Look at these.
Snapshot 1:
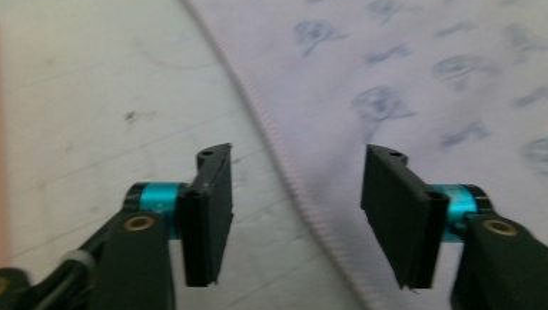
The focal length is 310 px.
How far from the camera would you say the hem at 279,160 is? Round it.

approximately 5 in

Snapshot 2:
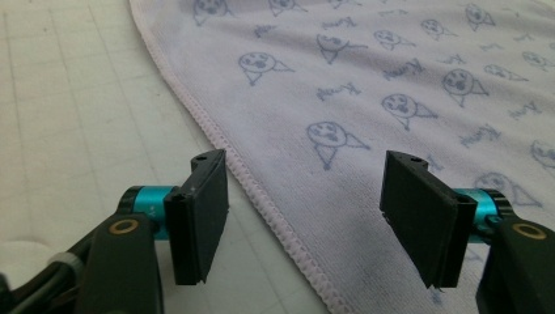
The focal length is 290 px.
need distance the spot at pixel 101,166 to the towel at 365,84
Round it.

approximately 6 in

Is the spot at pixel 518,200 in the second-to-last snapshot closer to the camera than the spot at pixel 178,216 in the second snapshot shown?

nope

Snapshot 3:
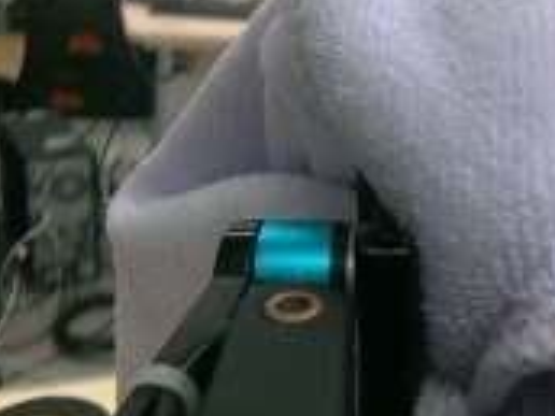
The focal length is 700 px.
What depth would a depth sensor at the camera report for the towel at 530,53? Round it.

approximately 3 in

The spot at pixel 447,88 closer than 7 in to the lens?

yep

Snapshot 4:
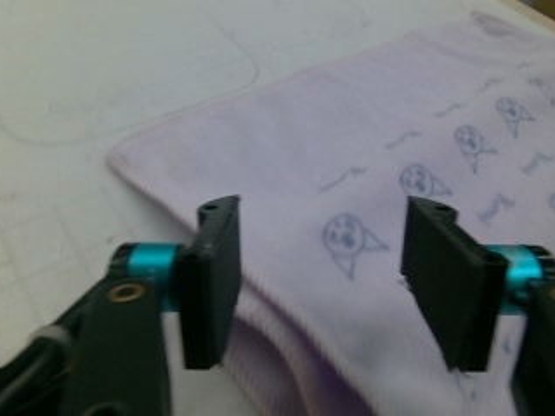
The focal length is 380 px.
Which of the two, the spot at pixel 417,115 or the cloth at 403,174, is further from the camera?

the spot at pixel 417,115

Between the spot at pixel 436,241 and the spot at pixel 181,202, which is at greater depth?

the spot at pixel 181,202

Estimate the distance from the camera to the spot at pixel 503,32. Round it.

approximately 13 in

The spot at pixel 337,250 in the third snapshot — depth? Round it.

approximately 3 in

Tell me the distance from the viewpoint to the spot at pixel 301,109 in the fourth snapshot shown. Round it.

approximately 9 in

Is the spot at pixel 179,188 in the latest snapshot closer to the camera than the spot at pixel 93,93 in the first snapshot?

nope

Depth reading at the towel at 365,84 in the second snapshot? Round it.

approximately 7 in

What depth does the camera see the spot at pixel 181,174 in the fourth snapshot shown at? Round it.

approximately 7 in

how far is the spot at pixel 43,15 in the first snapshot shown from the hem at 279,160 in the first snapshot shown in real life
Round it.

approximately 6 in

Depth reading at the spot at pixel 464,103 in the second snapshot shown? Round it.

approximately 7 in

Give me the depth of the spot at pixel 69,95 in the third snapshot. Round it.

approximately 107 in

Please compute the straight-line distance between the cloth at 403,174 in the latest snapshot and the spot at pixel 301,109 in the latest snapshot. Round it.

approximately 3 in

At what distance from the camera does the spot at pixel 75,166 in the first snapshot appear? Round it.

approximately 5 in

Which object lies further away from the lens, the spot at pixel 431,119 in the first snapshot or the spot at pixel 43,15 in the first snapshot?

the spot at pixel 43,15 in the first snapshot

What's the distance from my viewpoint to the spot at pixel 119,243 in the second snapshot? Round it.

approximately 2 in

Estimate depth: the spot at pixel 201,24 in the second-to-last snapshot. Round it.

approximately 64 in

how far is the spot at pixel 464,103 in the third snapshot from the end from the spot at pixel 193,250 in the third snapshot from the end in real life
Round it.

approximately 7 in

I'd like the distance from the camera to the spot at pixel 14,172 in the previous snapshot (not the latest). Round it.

approximately 65 in

